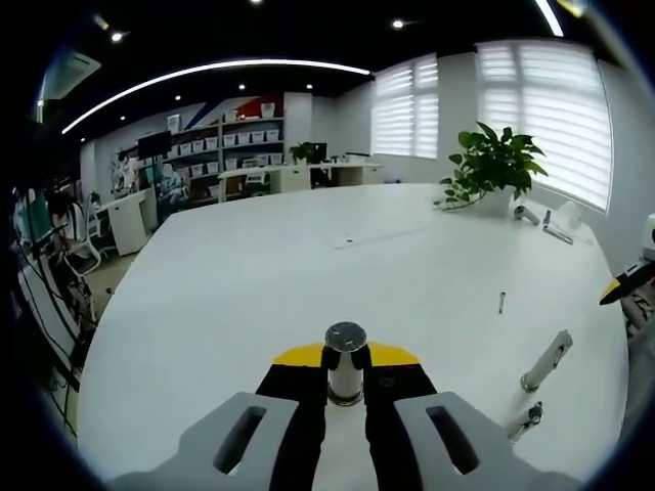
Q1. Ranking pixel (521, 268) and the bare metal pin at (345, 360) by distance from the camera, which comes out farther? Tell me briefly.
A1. Pixel (521, 268) is farther.

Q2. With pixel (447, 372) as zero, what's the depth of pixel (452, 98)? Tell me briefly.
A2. About 194.6 centimetres further away.

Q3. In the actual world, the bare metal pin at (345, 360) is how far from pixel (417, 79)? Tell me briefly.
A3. The distance is about 387.3 centimetres.

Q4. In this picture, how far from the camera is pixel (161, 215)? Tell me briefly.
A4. It's roughly 264.0 centimetres from the lens.

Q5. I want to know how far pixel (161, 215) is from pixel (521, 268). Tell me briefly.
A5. approx 414.5 centimetres

